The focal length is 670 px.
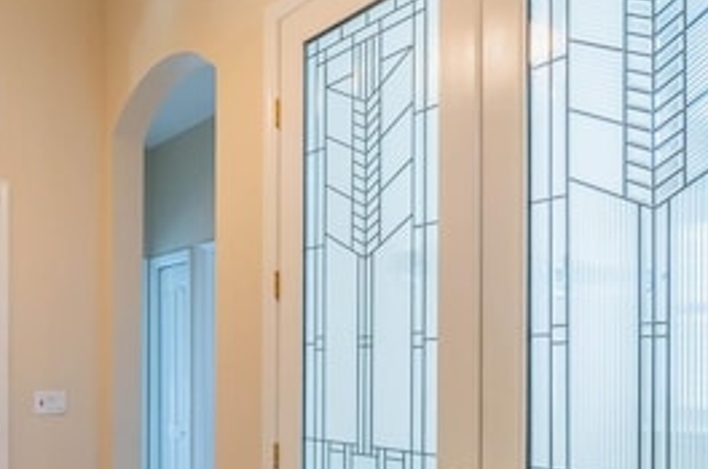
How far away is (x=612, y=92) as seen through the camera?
185 cm

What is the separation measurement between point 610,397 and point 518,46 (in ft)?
3.07

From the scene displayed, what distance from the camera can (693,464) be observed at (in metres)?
1.57

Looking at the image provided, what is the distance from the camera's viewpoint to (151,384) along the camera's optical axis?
18.2 ft

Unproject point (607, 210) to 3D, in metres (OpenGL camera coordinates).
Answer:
(0.58, 0.03, -1.80)

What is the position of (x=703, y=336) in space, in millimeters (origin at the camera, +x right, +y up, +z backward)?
(728, -244, -1613)

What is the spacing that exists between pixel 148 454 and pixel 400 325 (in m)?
4.26

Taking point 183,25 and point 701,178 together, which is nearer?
point 701,178

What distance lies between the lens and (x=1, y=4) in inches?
135

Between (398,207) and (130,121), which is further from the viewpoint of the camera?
(130,121)

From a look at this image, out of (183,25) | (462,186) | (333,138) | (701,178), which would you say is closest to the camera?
(701,178)

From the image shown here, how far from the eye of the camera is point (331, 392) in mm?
2293

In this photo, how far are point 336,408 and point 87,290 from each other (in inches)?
75.6

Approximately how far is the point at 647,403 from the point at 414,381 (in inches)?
24.7

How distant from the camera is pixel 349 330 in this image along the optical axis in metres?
2.28

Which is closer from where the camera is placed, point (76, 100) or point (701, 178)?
point (701, 178)

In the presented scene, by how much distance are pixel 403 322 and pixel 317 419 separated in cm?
50

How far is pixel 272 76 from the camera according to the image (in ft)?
8.82

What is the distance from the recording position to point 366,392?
2186mm

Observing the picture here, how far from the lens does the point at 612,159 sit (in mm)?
1814

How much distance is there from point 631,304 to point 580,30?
695mm

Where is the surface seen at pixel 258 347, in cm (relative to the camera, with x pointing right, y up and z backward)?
(-39, -45, -256)

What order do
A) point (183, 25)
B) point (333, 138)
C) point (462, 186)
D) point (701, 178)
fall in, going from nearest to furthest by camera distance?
point (701, 178) < point (462, 186) < point (333, 138) < point (183, 25)
